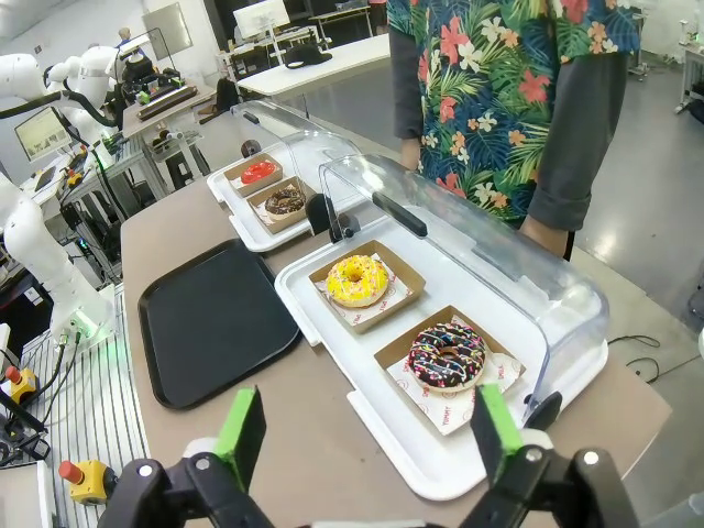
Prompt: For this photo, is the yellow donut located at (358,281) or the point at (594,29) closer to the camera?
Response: the point at (594,29)

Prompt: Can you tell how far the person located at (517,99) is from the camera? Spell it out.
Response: forty-six centimetres

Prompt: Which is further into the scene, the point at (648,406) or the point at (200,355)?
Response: the point at (200,355)

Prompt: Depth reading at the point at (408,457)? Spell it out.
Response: thirty-eight centimetres

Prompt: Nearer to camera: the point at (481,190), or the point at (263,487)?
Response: the point at (263,487)

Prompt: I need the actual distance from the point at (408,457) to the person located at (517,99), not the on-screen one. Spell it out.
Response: forty-six centimetres

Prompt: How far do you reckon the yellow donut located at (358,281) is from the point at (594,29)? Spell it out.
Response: forty-six centimetres

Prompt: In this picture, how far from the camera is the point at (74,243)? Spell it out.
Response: one hundred eighty-three centimetres

